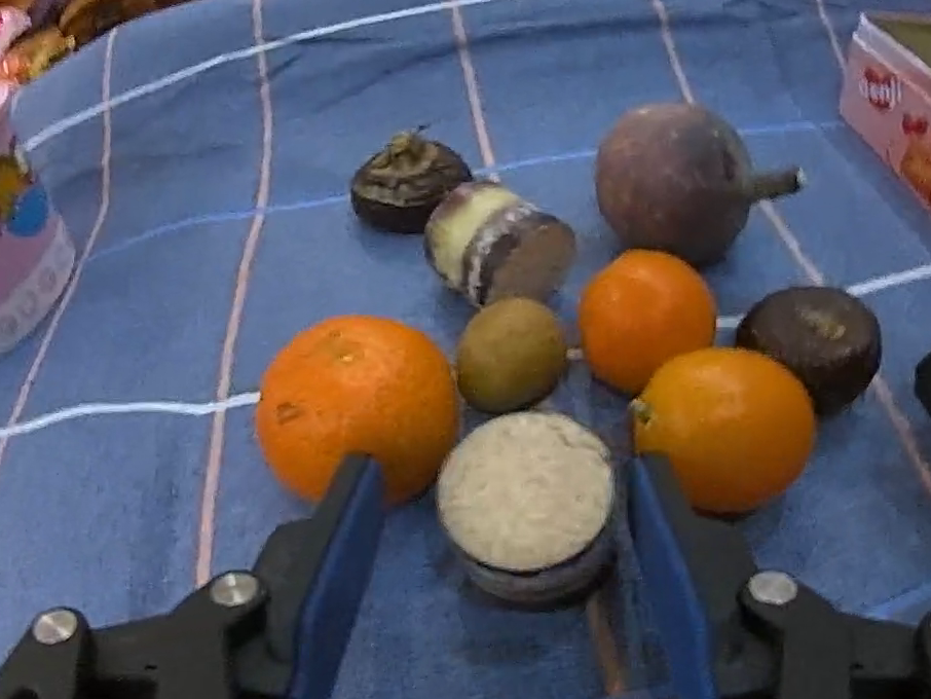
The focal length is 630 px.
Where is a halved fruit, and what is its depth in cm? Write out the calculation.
Location: (526, 518)
Edge pixels: (438, 508), (615, 508)
Size in the image = 615 - 438 = 177 px
Real size: about 3.2 cm
Depth = focal length * real size / size in the image = 630 * 3.2 / 177 = 11.4 cm
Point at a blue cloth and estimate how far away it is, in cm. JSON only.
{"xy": [113, 534], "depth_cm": 13.7}
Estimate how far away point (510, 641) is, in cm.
11.8
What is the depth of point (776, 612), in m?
0.070
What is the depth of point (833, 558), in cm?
12.0
